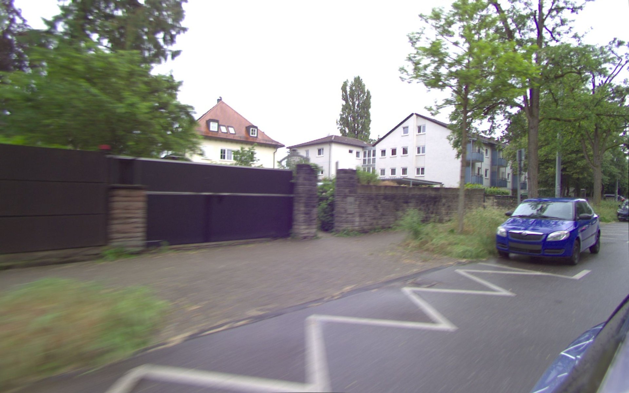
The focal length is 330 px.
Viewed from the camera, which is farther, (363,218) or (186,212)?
(363,218)

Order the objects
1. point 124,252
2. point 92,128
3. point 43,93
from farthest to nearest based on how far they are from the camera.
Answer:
point 92,128
point 43,93
point 124,252

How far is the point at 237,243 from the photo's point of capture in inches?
349

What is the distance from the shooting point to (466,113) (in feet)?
62.3

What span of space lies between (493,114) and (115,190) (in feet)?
53.7

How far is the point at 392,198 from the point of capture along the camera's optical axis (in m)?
12.7

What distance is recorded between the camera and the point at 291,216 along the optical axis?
10.1m

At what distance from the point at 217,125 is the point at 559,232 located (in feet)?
126

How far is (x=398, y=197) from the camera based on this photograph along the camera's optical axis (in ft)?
42.6

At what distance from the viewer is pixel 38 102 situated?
768 cm

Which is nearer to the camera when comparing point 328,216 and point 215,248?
point 215,248

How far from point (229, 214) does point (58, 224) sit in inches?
146

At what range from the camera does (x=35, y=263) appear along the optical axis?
5.89 meters

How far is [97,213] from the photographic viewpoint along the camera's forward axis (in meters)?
6.49

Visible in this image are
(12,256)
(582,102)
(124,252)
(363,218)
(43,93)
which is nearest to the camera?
(12,256)

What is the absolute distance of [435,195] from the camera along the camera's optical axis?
14755 mm

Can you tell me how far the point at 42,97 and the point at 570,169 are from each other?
133ft

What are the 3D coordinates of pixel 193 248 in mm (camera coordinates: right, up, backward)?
(-2893, -1327, -8067)

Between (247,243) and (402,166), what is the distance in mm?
39961

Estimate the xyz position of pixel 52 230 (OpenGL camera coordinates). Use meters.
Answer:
(-4.78, -0.67, -6.02)

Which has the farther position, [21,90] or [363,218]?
[363,218]

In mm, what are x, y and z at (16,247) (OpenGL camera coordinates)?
(-5176, -928, -5740)

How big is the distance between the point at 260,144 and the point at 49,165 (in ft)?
123
